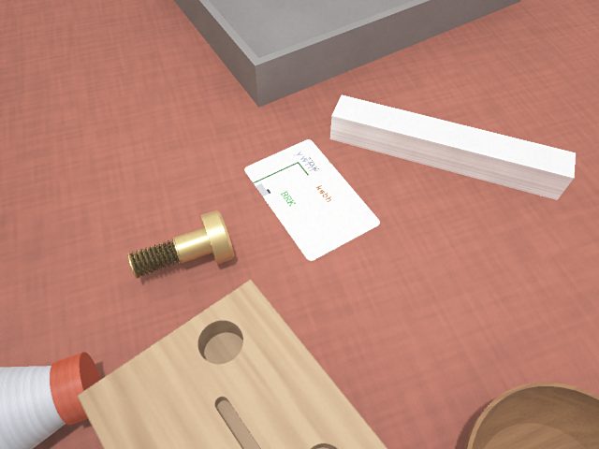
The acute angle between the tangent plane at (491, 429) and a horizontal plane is 52 deg.
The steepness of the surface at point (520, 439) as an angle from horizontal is 0 deg.
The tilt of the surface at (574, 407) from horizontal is 70 deg.
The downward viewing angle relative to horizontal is 56 deg.
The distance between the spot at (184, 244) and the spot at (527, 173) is 22cm.
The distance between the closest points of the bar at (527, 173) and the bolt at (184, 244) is 10cm.
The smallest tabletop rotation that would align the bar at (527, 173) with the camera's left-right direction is 20 deg.
